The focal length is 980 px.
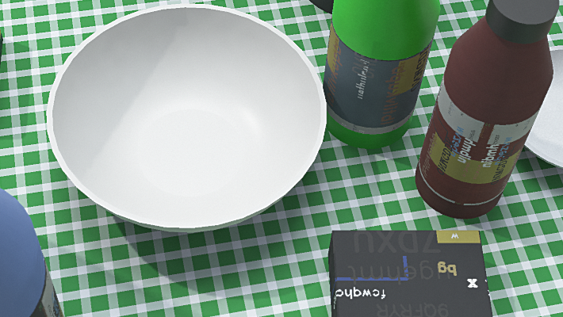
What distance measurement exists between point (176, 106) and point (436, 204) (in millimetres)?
160

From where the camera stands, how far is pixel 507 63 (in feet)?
1.461

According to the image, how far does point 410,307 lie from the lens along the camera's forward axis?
0.483 m

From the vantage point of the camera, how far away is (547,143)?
571 mm

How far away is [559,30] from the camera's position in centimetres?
62.6

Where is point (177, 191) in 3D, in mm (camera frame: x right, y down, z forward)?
(-57, 18, 541)

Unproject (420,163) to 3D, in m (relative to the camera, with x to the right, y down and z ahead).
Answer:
(0.077, 0.003, 0.541)

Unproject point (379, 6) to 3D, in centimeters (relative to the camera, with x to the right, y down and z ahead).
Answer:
(4.8, -7.4, 48.2)

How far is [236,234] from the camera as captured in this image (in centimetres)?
53.2

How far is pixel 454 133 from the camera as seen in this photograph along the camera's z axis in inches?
19.24

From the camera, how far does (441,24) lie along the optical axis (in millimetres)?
624

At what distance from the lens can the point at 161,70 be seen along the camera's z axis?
573mm

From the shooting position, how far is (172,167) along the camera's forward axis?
550 mm

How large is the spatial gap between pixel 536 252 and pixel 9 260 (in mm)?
301
